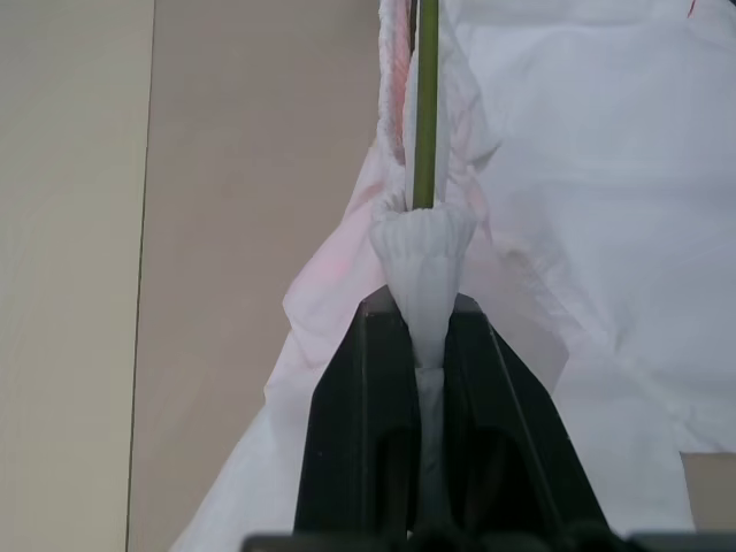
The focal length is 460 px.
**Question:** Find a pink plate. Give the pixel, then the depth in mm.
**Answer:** This photo doesn't show any pink plate.

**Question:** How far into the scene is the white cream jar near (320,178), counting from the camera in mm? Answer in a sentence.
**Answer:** I'd need a view that shows the white cream jar, and this one doesn't.

